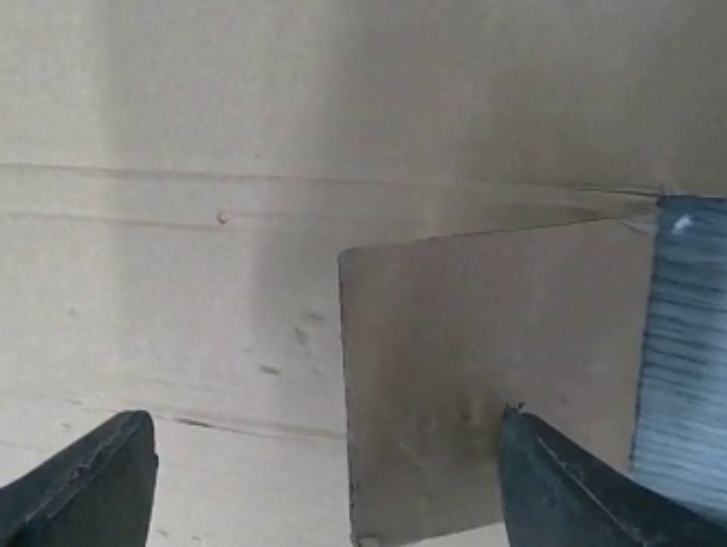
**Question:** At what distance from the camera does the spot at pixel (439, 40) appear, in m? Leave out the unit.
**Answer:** 0.153

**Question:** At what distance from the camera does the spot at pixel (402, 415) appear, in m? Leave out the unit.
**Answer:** 0.139

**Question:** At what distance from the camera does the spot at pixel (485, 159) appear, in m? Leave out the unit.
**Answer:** 0.157

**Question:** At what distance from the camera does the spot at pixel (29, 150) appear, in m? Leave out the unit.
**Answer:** 0.193

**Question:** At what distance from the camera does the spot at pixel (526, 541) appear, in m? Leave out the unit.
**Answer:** 0.128

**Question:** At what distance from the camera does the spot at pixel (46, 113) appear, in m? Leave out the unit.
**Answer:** 0.188

